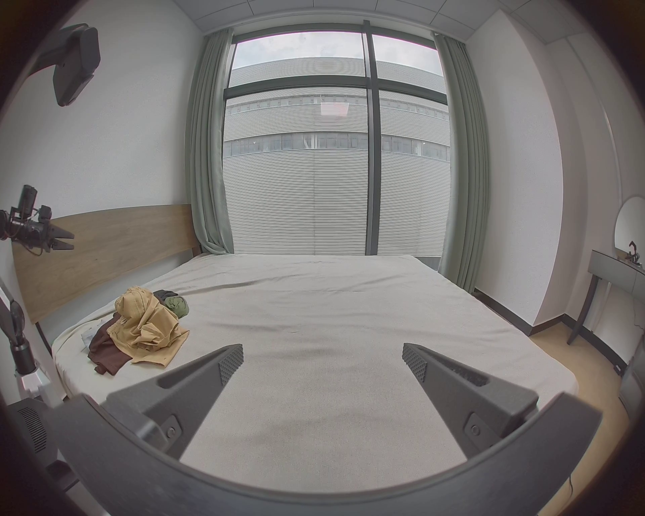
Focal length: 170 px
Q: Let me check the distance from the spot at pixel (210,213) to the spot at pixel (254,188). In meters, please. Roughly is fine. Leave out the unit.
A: 0.46
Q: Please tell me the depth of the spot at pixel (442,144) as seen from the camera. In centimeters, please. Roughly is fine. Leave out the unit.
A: 125
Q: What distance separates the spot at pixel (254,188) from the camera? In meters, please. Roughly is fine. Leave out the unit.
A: 1.46
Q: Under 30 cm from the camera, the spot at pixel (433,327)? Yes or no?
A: no
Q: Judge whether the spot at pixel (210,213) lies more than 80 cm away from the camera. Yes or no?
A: yes
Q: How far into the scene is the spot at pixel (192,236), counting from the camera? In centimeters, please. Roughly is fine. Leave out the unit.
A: 135
